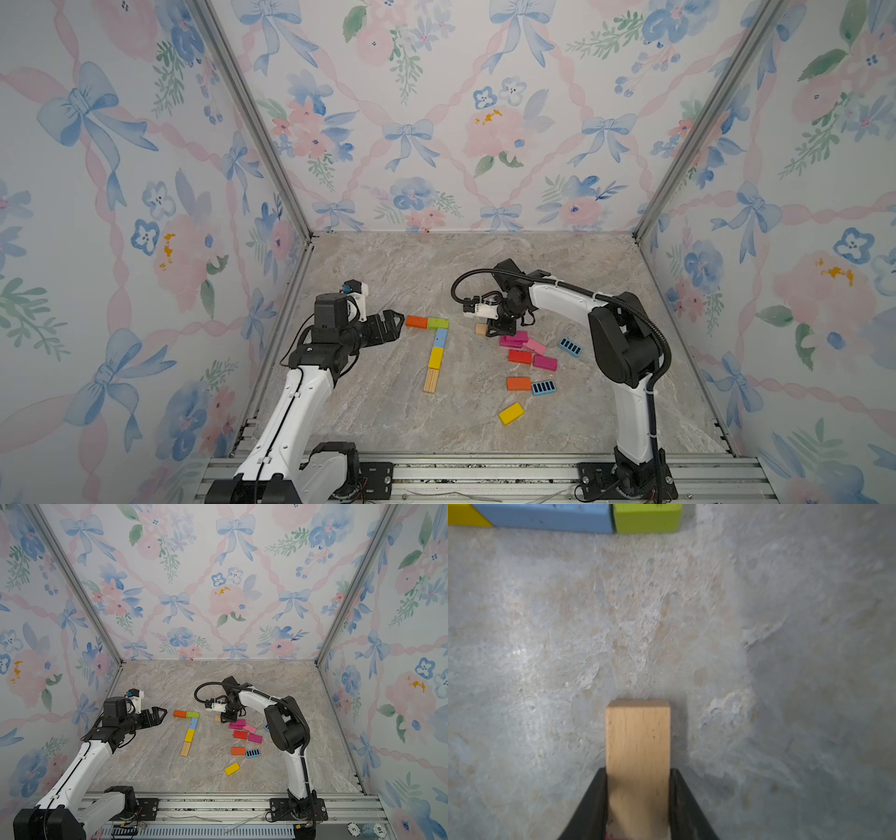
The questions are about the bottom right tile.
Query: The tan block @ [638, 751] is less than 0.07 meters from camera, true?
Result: No
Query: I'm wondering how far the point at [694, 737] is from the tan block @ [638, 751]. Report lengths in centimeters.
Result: Estimated: 3.7 centimeters.
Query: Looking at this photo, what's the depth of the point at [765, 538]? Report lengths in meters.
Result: It's roughly 0.107 meters from the lens.
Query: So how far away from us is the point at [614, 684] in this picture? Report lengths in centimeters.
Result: The camera is 9.9 centimeters from the point at [614, 684].
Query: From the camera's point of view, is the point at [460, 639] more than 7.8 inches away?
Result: No
